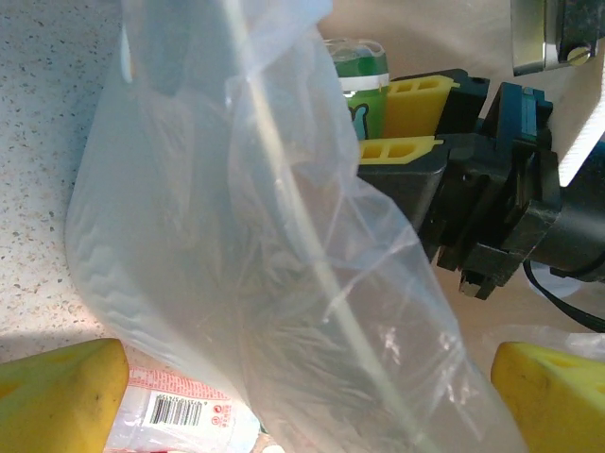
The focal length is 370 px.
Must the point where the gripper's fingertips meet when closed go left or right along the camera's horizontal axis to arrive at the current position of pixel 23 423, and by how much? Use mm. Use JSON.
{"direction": "left", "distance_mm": 49}

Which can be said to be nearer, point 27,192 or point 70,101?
point 27,192

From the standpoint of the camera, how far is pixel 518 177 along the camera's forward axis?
0.411 feet

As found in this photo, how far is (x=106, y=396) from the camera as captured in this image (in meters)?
0.086

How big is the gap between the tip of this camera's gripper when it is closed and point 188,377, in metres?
0.229

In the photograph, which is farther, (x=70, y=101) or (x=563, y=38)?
(x=70, y=101)

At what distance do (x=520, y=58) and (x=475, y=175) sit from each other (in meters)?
0.040

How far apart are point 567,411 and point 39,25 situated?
1.339ft

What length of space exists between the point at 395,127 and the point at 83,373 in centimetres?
15.8

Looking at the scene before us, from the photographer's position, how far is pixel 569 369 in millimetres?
73

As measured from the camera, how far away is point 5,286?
257 millimetres

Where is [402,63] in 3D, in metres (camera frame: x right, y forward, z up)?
(0.071, 0.262, 0.116)

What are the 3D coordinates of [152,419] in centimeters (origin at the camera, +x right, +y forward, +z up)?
(-10.3, 25.0, -13.3)

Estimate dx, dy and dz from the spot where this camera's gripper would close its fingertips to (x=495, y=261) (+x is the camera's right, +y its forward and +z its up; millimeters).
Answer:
(70, 42, 21)

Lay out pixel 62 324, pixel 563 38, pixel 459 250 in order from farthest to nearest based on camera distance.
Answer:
pixel 62 324, pixel 459 250, pixel 563 38

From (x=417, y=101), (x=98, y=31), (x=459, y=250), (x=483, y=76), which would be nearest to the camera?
(x=459, y=250)

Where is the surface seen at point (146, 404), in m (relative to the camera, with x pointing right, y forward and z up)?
(-0.107, 0.251, -0.123)

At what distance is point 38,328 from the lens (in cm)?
26.4

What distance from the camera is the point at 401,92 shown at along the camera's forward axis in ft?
0.580

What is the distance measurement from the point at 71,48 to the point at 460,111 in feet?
1.065

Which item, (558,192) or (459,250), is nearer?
(558,192)

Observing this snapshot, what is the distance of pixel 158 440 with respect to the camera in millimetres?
255

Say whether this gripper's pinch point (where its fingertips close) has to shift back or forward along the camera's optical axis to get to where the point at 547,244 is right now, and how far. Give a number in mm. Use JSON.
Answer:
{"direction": "forward", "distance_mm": 51}

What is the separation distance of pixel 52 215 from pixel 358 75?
0.259 m

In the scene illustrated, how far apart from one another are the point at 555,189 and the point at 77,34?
379 mm

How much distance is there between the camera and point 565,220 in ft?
0.452

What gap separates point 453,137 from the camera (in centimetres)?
13.5
